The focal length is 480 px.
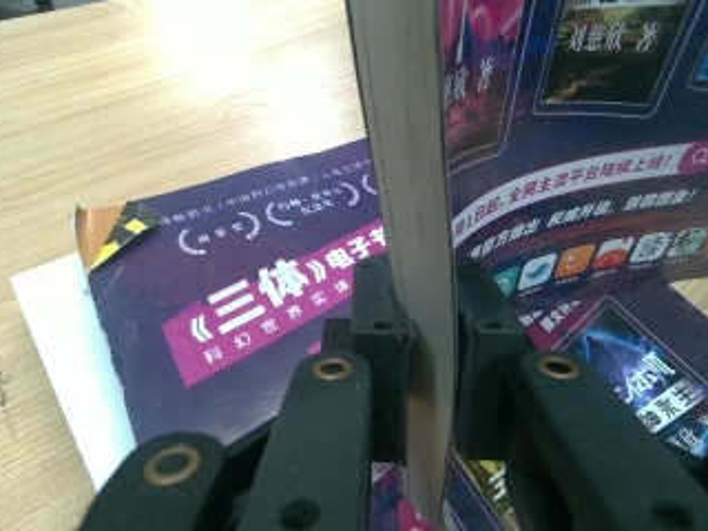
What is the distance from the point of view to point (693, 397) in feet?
0.487

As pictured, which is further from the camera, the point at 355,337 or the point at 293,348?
the point at 293,348

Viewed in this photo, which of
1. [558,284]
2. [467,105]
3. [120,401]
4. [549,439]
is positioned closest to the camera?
[549,439]

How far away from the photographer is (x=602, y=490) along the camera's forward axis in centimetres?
4.8

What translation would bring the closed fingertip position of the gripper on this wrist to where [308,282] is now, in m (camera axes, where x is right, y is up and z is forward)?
(-0.028, 0.002, 0.055)

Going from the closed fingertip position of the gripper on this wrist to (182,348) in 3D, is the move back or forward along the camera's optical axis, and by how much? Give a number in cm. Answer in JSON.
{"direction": "forward", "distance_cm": 3.2}

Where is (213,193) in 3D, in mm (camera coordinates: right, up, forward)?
(-55, 28, 191)

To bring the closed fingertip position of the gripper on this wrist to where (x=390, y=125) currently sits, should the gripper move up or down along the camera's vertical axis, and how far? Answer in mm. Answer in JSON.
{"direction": "up", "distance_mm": 27}

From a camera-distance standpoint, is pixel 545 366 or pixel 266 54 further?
pixel 266 54

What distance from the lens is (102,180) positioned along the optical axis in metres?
0.233

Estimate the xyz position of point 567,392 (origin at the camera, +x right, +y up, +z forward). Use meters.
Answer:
(0.029, -0.017, 0.065)

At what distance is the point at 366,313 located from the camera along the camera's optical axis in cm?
8.3

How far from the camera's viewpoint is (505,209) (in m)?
0.116

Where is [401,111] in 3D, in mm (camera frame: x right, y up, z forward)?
(6, 20, 63)

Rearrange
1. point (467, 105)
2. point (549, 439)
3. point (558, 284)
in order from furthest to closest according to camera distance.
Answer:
point (558, 284) > point (467, 105) > point (549, 439)

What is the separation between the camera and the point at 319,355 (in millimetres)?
76

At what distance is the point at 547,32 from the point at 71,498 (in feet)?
0.565

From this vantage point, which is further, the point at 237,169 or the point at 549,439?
the point at 237,169

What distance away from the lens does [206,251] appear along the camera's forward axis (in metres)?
0.171

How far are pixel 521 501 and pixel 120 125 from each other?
0.877 feet

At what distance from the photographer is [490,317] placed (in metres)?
0.080

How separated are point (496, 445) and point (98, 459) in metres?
0.109

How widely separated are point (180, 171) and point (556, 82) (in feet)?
0.637

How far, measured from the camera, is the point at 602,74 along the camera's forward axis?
95mm

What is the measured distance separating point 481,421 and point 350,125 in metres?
0.223

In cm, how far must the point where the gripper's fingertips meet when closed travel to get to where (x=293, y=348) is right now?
5.3

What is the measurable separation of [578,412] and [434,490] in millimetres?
45
